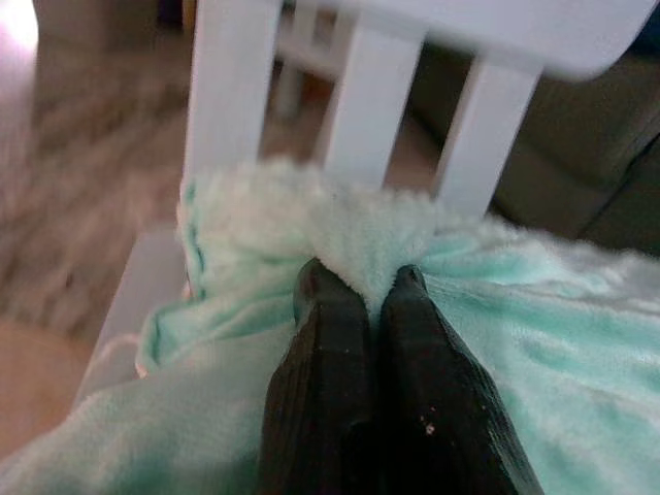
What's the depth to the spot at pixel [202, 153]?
26.6 centimeters
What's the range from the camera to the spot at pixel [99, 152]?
89.4 centimeters
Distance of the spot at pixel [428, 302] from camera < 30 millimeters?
No
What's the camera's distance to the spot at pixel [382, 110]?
28.0 centimeters
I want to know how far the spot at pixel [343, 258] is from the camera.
8.5 centimeters
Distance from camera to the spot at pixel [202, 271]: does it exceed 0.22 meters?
No
